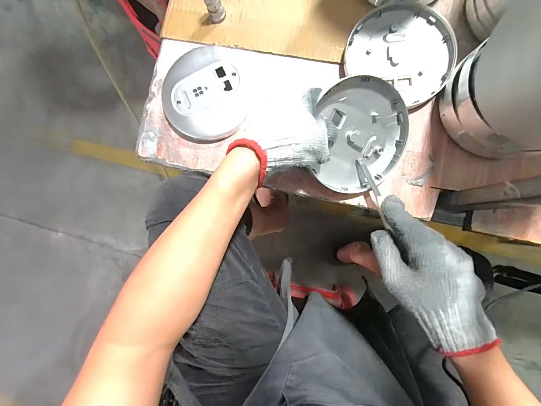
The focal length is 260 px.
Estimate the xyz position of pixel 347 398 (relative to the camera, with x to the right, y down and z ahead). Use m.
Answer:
(0.108, 0.273, 0.362)

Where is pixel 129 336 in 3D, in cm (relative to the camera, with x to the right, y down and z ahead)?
(-12.7, 12.1, 23.3)

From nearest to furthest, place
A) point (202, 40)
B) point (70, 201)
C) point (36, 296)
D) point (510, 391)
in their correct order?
point (510, 391), point (202, 40), point (70, 201), point (36, 296)

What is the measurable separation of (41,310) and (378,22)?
1733 mm

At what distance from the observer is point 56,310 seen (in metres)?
1.307

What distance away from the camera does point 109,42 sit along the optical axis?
104.9 centimetres

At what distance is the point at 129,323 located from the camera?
239 millimetres

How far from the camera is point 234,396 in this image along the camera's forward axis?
0.342 metres

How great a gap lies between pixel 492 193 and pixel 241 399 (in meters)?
0.390

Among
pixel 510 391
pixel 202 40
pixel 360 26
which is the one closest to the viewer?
pixel 510 391

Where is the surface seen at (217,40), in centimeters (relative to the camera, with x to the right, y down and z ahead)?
(-7.9, -24.4, 38.8)

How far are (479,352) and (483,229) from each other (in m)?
0.159

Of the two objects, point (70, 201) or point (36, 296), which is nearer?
point (70, 201)

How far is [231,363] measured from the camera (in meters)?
0.336

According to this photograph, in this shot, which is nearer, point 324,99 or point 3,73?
point 324,99

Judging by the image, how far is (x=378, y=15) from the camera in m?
0.349

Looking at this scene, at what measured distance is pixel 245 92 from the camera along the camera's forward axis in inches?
14.18

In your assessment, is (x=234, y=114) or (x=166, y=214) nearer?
(x=166, y=214)

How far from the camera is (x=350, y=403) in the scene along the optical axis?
362 millimetres

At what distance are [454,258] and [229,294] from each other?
0.251 metres

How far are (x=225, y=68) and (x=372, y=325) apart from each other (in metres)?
0.699

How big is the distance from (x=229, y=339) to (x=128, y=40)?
51.33 inches

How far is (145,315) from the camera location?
0.238m
